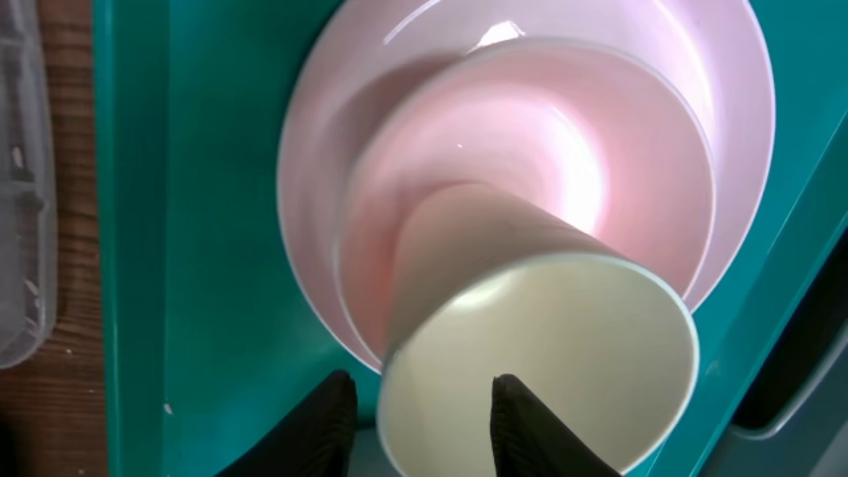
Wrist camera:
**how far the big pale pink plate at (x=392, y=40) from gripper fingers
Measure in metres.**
0.11 m

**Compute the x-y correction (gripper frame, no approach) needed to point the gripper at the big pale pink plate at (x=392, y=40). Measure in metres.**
0.01 m left and 0.07 m up

